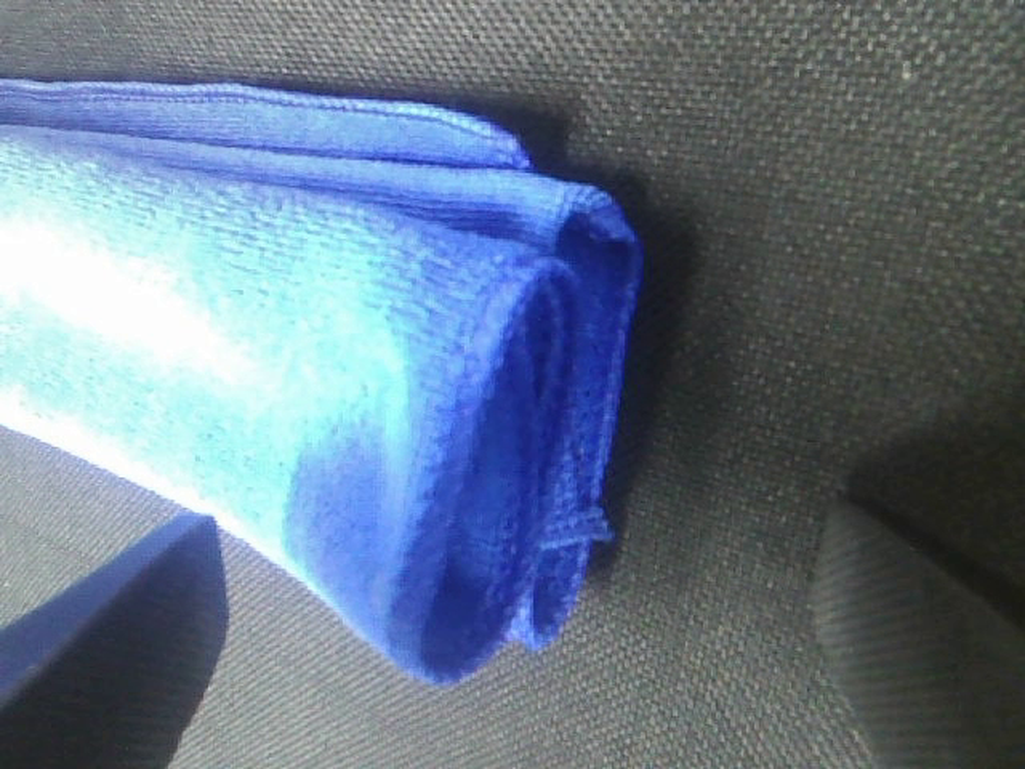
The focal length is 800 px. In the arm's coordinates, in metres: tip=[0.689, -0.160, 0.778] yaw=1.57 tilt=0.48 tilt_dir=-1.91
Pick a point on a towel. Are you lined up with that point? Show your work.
Towel: pixel (218, 359)
Spot straight below the gripper: (514, 565)
Error right in the image: about -0.044 m
Error up in the image: about 0.029 m
Image right, in the arm's axes = (cos(yaw), sin(yaw)) = (cos(1.57), sin(1.57)) = (0.001, 1.000)
Image up, in the arm's axes = (-sin(yaw), cos(yaw)) = (-1.000, 0.001)
Move = error right * image right + error up * image up = -0.044 * (0.001, 1.000) + 0.029 * (-1.000, 0.001) = (-0.029, -0.044) m
Target = tip + move = (0.689, -0.160) + (-0.029, -0.044) = (0.660, -0.204) m
Distance to move = sqrt((-0.029)^2 + (-0.044)^2) = 0.053 m
Lined up (within 0.02 m)? 0.053 >= 0.02, so no
